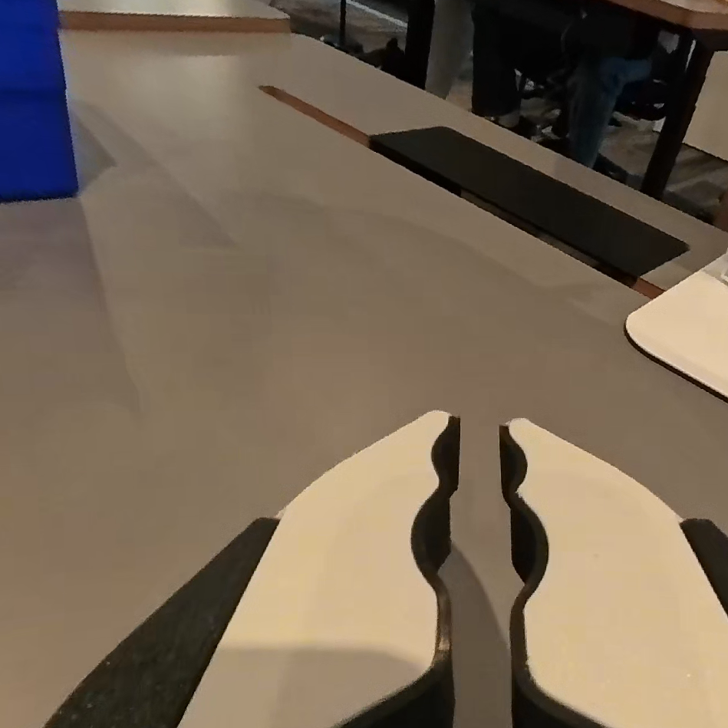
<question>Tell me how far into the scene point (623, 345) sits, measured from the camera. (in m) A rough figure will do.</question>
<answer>0.33</answer>
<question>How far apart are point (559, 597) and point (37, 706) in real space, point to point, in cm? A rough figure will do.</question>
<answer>14</answer>
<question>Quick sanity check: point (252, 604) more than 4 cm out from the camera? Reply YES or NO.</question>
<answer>YES</answer>
